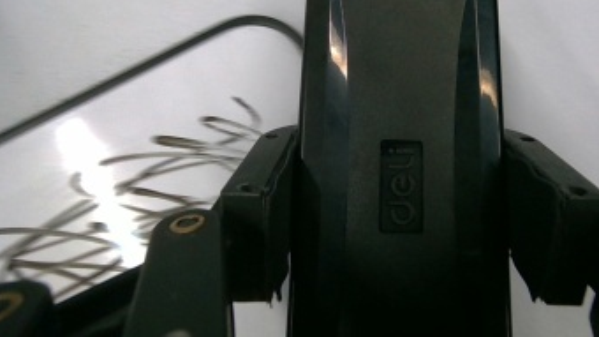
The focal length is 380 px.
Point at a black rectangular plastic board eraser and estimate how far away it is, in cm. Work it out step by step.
Position in the image: (400, 253)
Edges: (302, 141), (501, 141)
Size in the image = 501 − 302 = 199 px
Actual size ≈ 4.1 cm
Depth = focal length × actual size / size in the image = 380 × 4.1 / 199 = 7.8 cm
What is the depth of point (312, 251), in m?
0.07
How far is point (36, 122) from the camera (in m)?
0.11
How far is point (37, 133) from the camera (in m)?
0.11
